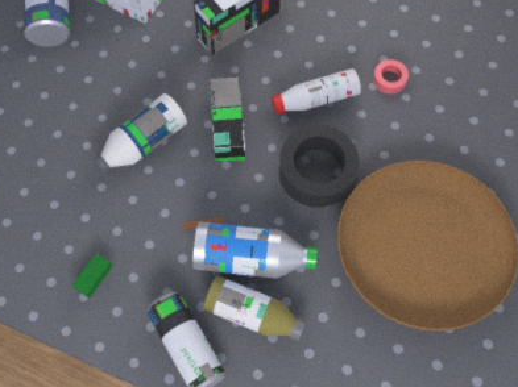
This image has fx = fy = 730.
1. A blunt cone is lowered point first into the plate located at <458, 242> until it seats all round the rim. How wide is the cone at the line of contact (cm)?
25 centimeters
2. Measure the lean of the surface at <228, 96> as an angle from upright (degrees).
90 degrees
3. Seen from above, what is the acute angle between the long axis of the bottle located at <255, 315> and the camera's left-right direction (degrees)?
22 degrees
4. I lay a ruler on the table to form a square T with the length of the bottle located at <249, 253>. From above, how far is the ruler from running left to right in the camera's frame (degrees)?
87 degrees
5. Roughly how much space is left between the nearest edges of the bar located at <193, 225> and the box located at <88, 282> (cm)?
12 centimeters
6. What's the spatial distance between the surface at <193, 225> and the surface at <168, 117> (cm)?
17 centimeters
